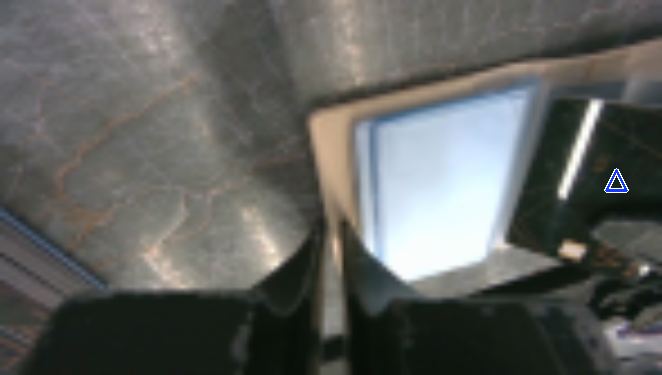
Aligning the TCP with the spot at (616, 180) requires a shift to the right.
